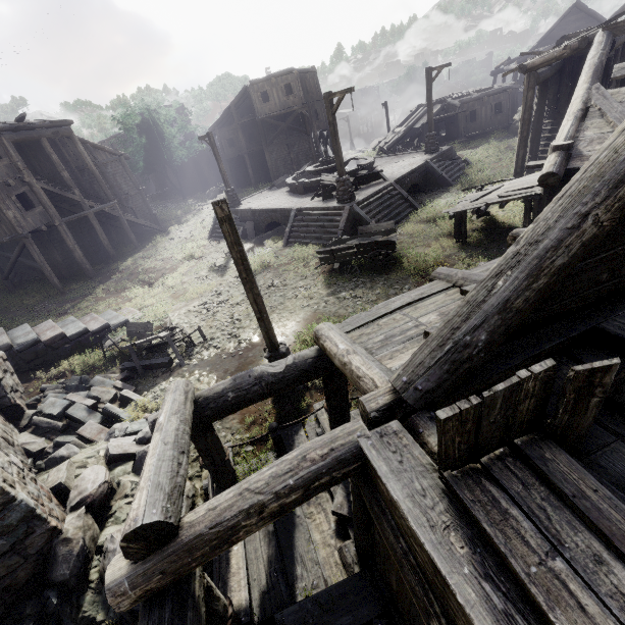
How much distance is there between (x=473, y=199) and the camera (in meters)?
12.7

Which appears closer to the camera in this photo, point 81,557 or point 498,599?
point 498,599

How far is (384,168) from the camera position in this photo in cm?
2176

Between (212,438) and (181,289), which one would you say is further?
(181,289)

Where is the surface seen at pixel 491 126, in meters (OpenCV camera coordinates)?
(16.77, -17.36, 30.98)

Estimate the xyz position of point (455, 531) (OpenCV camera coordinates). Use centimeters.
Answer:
(86, 133, 198)

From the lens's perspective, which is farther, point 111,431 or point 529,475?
point 111,431

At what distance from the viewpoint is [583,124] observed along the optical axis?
32.6ft

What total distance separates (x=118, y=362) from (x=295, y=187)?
15.1m

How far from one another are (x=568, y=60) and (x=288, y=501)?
21.8 metres

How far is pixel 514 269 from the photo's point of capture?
101 inches

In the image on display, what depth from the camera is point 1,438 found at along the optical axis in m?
6.79

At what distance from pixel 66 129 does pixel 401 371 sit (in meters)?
28.6

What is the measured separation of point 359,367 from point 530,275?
72.0 inches

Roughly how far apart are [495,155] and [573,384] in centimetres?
2765

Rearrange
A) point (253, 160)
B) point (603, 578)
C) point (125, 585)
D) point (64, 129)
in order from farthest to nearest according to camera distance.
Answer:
1. point (253, 160)
2. point (64, 129)
3. point (125, 585)
4. point (603, 578)

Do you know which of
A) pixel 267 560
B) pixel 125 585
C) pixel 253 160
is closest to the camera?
pixel 125 585

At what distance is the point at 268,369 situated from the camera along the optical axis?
16.6ft

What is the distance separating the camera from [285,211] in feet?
61.6

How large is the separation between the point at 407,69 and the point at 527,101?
82.6 metres

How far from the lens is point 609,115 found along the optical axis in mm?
9431

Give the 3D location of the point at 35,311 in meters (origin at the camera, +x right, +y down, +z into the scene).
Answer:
(-16.17, -0.06, 18.73)

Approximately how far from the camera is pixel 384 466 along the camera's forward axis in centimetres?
244
